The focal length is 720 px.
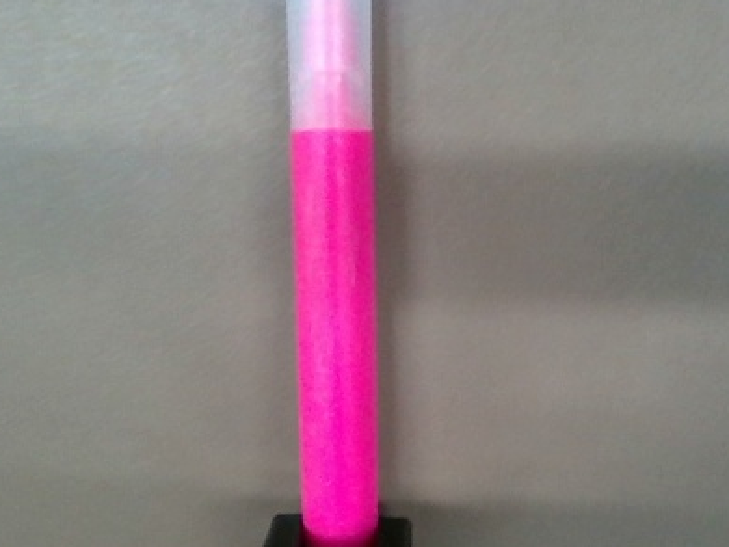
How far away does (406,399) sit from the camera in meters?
0.155

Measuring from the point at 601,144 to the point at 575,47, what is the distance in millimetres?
19

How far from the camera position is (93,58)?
0.149 m

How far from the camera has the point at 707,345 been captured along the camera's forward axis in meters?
0.143

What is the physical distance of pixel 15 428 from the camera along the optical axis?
0.170 meters

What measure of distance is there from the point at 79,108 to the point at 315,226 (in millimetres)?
60

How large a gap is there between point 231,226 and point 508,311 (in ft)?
0.198

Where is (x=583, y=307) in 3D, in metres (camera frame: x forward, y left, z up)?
(0.145, -0.045, -0.007)

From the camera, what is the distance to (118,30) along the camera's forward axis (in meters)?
0.147

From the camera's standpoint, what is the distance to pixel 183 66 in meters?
0.147

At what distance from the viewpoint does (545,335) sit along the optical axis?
0.148 metres

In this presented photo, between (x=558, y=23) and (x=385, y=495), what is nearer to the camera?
(x=558, y=23)

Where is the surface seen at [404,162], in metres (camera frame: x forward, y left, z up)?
(0.144, -0.008, 0.022)

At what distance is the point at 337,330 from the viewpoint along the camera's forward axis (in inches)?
5.28

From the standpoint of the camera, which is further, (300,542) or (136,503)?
(136,503)

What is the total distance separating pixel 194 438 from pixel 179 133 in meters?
0.068

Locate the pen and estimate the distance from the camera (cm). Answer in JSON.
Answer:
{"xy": [335, 356], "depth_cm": 13.5}
